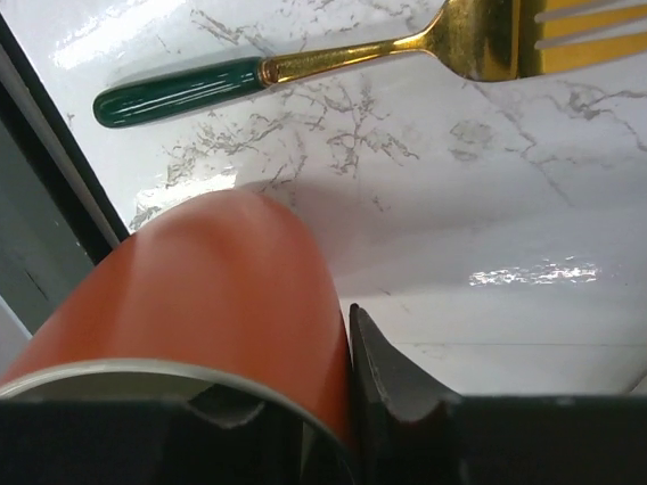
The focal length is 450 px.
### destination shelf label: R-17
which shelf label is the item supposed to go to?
R-17

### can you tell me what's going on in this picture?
a dark gripper is at an orange cup with a pale rim, and a gold fork with a green handle lies on a white marble-look surface.

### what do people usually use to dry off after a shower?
a towel

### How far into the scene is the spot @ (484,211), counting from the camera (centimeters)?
14.0

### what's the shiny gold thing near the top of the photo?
it's a fork.

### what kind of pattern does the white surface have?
grey marble-like veins

